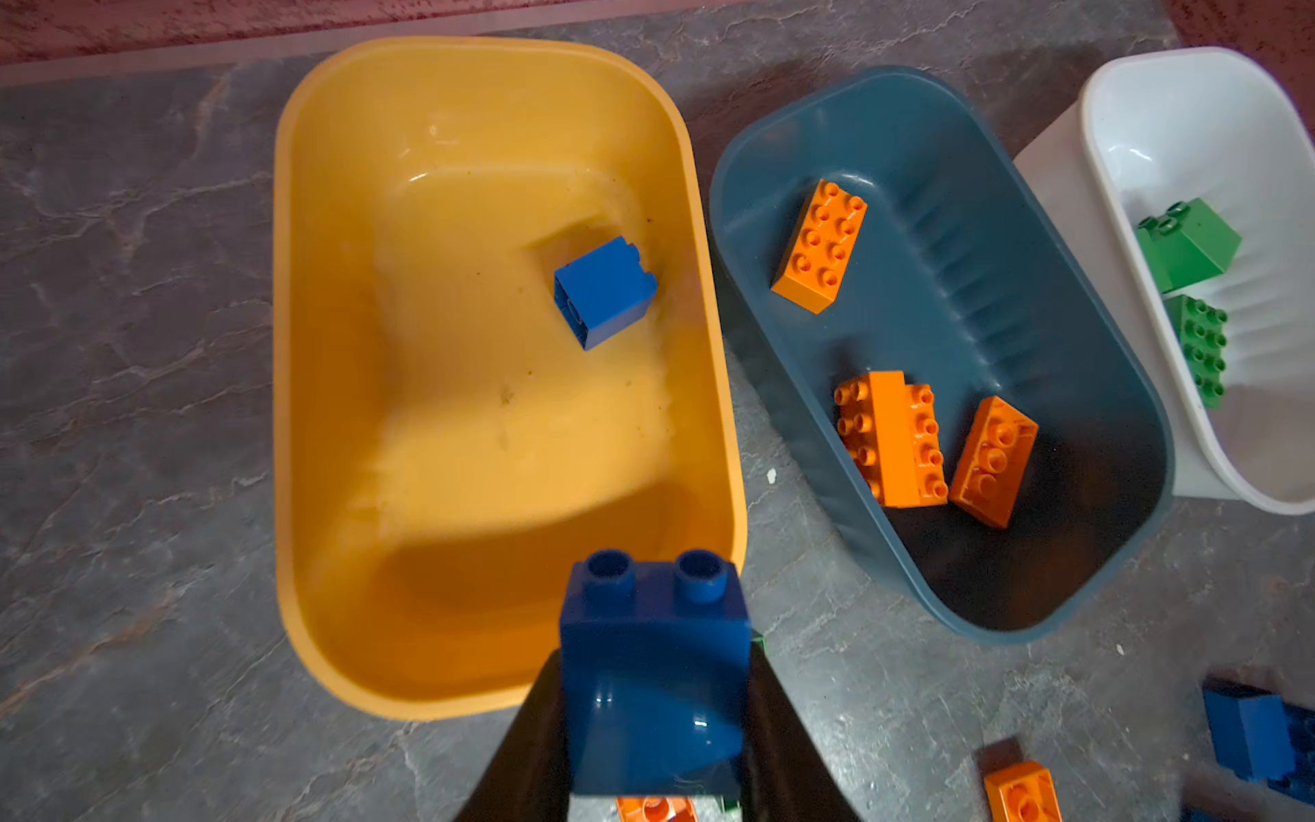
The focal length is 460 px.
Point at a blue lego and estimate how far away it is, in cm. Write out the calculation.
Position in the image: (655, 620)
Edge pixels: (562, 671), (747, 675)
Apparent span = √((747 − 562)² + (675 − 671)²) = 185 px
Real span ≈ 3.1 cm
Distance = focal length × real span ÷ apparent span = 460 × 3.1 ÷ 185 = 7.7 cm
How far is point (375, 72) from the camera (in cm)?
19.3
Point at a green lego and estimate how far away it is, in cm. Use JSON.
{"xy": [1189, 244], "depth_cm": 29.2}
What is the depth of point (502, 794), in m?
0.06
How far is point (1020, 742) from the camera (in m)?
0.25
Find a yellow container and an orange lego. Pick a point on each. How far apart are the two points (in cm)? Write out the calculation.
Yellow container: at (477, 452), depth ≈ 22.8 cm
Orange lego: at (815, 264), depth ≈ 25.6 cm
Difference across the image ≈ 20.0 cm
Depth difference = 25.6 − 22.8 = 2.8 cm
Distance = √(difference across the image² + depth difference²) = √(20.0² + 2.8²) = 20.2 cm
